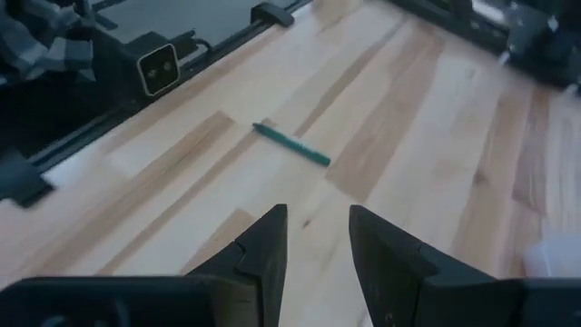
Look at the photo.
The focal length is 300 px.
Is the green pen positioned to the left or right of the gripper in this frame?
Compared with the jaws, the green pen is off to the left.
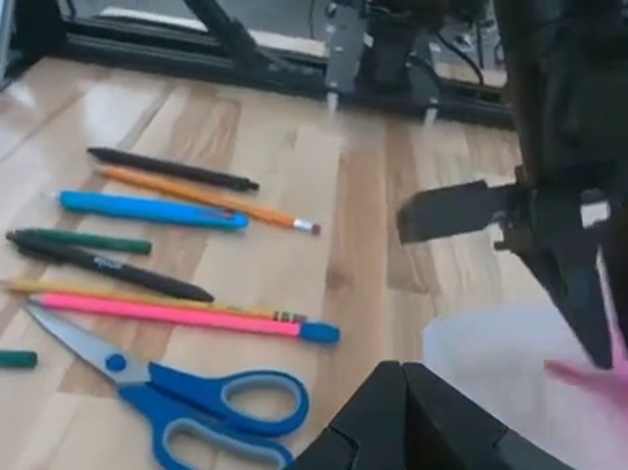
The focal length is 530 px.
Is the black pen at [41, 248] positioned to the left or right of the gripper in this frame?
Compared with the jaws, the black pen at [41, 248] is off to the left.
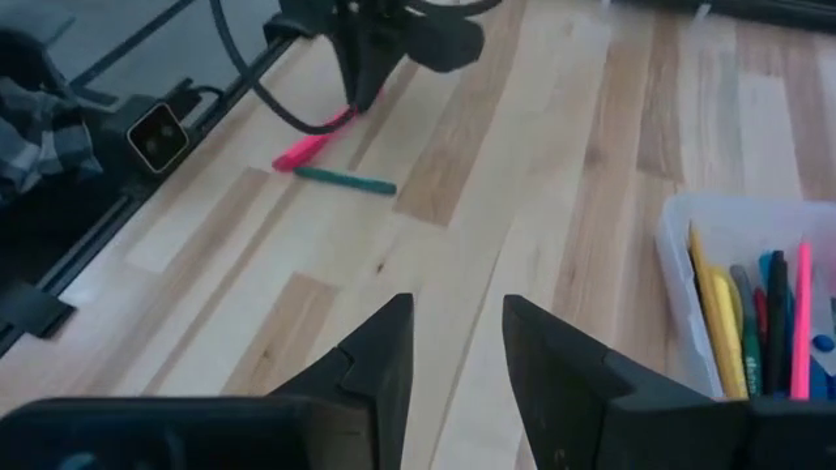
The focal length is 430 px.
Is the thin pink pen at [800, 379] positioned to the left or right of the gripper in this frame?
Compared with the jaws, the thin pink pen at [800, 379] is off to the right.
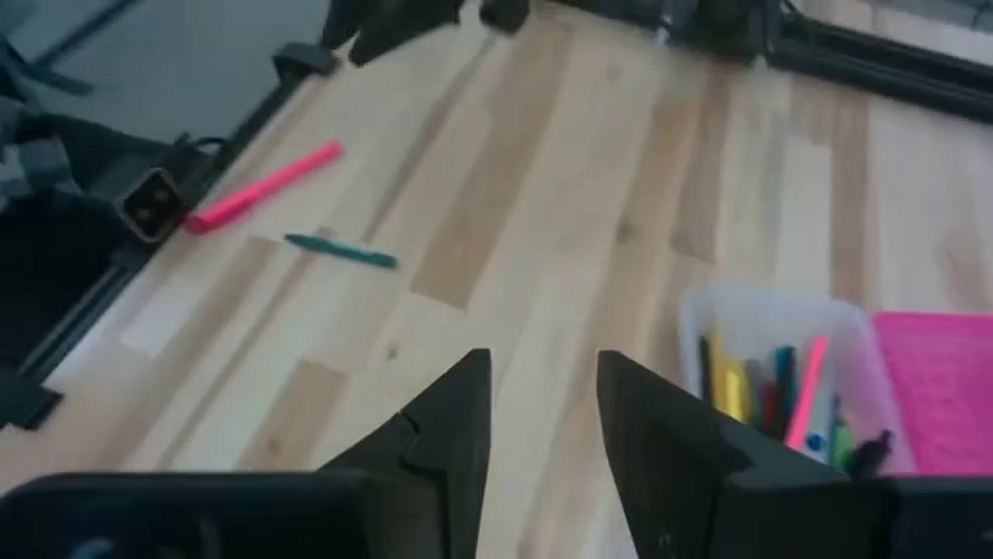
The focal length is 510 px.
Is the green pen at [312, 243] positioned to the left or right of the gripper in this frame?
Compared with the jaws, the green pen at [312, 243] is off to the left.
